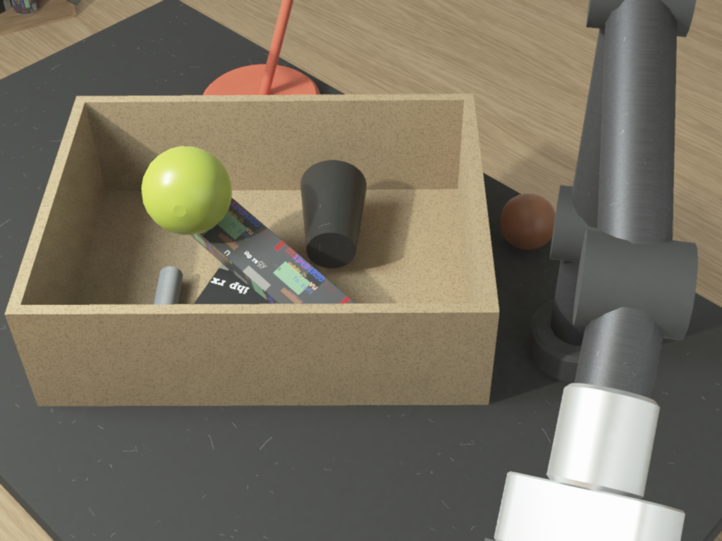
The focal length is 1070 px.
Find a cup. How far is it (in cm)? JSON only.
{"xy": [332, 211], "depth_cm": 103.5}
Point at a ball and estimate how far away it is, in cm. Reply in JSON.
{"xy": [527, 221], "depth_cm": 104.7}
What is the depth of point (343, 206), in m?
1.043
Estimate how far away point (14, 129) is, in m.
1.240
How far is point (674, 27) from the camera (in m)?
0.702
